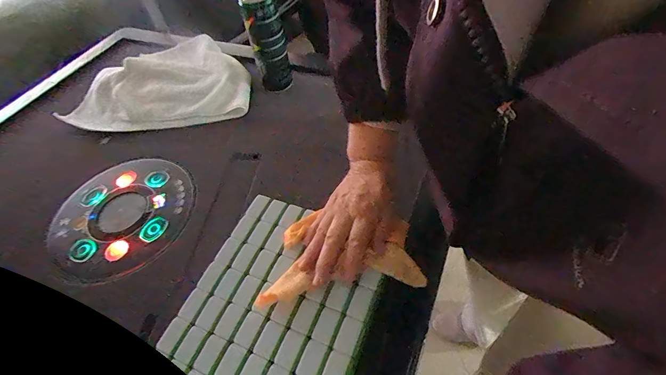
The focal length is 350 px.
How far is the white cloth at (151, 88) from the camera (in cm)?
73.9
